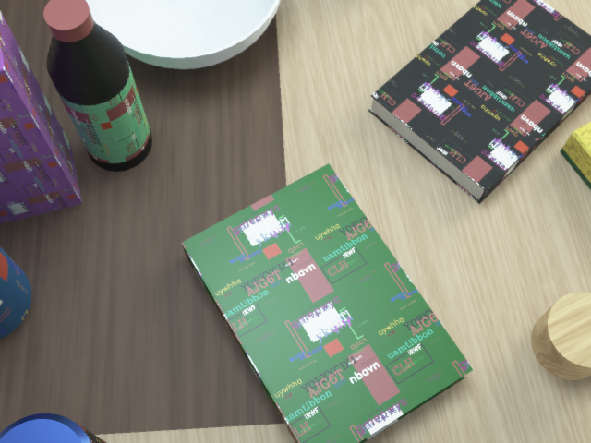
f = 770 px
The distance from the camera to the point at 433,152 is 64.9 cm.
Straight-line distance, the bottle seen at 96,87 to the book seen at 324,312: 23.4 cm.
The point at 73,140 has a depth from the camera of 66.6 cm.
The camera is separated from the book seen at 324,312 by 57.7 cm.
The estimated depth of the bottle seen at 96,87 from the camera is 54.3 cm.
